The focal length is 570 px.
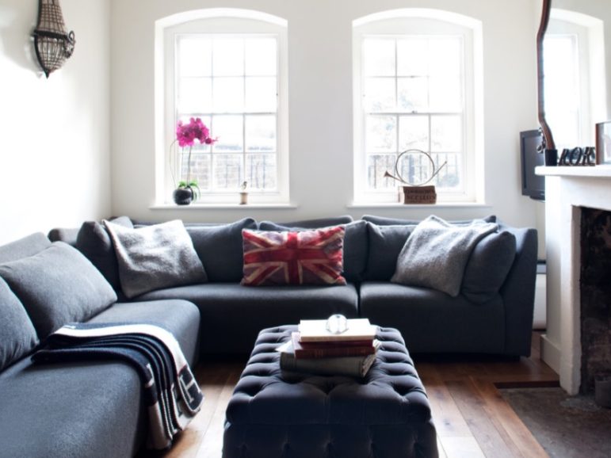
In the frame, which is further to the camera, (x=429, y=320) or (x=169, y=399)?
(x=429, y=320)

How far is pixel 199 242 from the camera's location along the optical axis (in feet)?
12.9

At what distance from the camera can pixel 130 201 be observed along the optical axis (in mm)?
4506

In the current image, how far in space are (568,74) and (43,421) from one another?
3119 mm

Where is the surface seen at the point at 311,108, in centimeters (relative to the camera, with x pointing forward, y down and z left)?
(442, -94, -4)

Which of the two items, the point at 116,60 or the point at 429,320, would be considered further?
the point at 116,60

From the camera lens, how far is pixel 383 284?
3677 millimetres

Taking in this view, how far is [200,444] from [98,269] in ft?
4.76

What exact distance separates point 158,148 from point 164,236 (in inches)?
42.2

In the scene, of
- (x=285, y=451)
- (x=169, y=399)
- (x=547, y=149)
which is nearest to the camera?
(x=285, y=451)

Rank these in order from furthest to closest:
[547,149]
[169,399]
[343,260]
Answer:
1. [343,260]
2. [547,149]
3. [169,399]

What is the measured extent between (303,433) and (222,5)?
358 centimetres

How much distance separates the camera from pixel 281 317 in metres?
3.36

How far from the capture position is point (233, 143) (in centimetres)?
472

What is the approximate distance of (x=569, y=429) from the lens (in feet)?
8.28

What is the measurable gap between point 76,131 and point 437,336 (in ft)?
9.02

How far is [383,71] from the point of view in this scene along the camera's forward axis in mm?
4671

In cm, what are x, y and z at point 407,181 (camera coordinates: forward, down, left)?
(465, -39, -84)

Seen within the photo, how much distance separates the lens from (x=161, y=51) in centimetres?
461

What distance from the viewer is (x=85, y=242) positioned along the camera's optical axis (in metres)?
3.42

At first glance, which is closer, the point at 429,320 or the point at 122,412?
the point at 122,412

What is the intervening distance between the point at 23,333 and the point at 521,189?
3604 millimetres

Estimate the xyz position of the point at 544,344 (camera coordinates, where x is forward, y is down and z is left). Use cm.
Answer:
(338, 68, -142)
